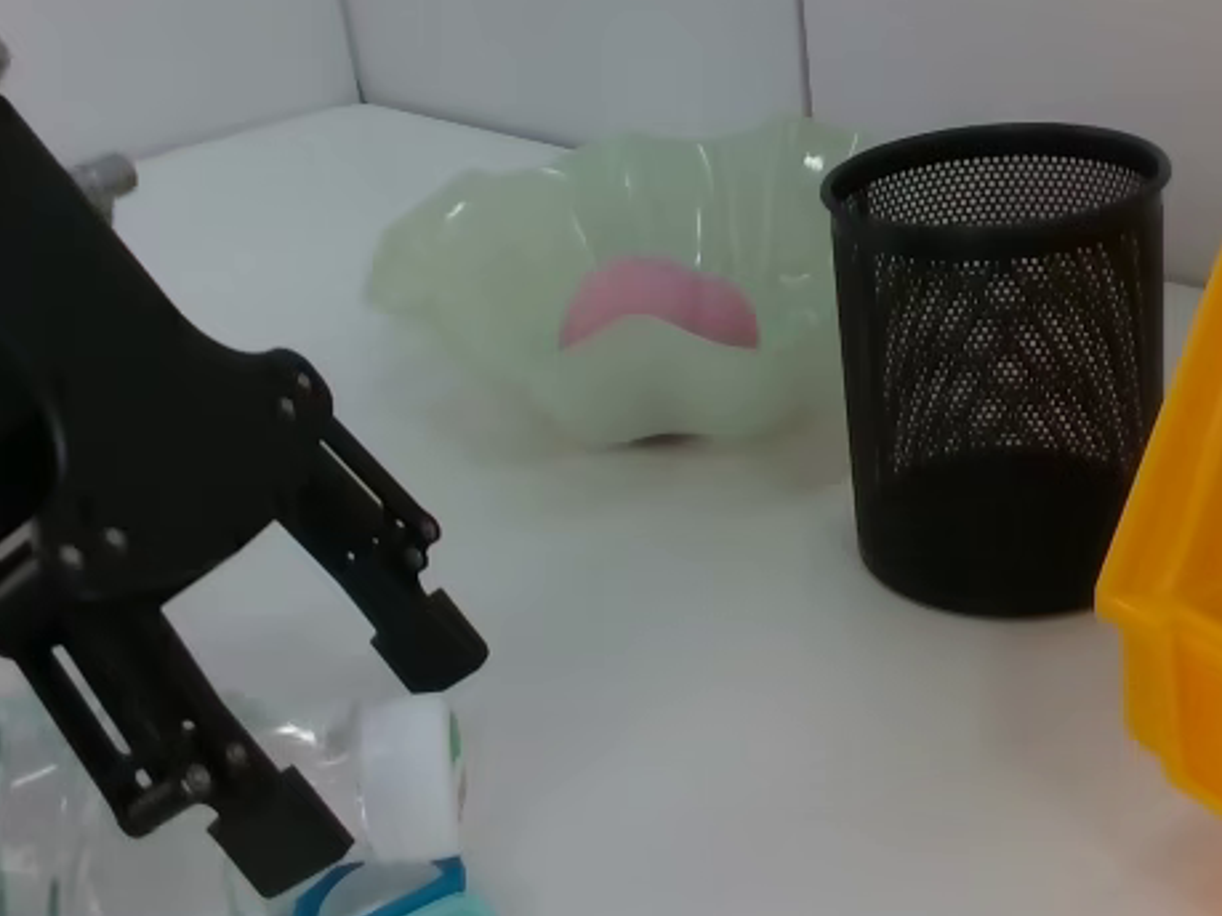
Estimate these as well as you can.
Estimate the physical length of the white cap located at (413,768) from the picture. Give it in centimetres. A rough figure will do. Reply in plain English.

It's 3 centimeters long.

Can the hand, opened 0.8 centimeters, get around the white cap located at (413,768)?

No.

